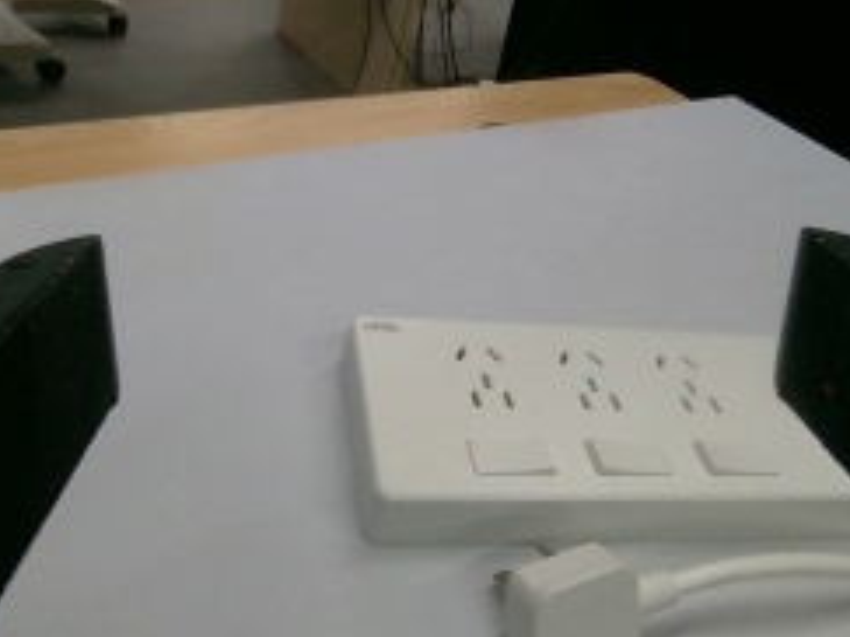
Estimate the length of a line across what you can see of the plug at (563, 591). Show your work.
True size ≈ 3.8 cm
Endpoints: (505, 591), (638, 591)
Size in the image = 638 - 505 = 133 px
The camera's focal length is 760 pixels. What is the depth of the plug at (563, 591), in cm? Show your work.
Distance from the camera = focal length × true size / size in the image = 760 × 3.8 / 133 = 21.7 cm
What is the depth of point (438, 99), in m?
0.61
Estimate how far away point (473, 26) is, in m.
1.96
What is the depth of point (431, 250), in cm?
39.8
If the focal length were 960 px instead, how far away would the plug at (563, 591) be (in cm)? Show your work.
Distance from the camera = focal length × true size / size in the image = 960 × 3.8 / 133 = 27.4 cm
